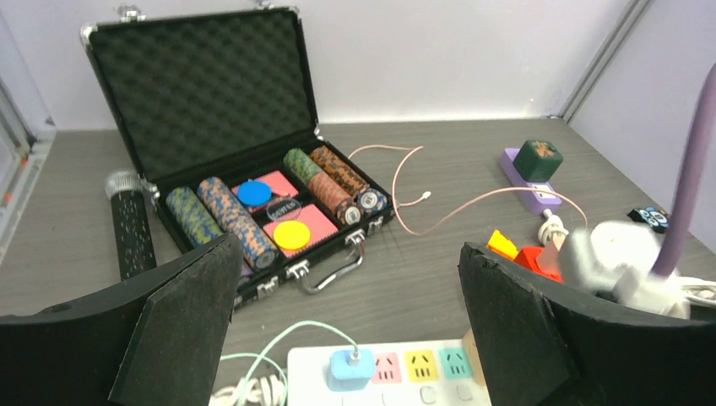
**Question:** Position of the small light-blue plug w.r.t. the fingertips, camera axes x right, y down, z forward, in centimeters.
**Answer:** (-0.6, 13.5, 19.6)

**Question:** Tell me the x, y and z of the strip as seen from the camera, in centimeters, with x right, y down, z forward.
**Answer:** (5.1, 18.5, 38.9)

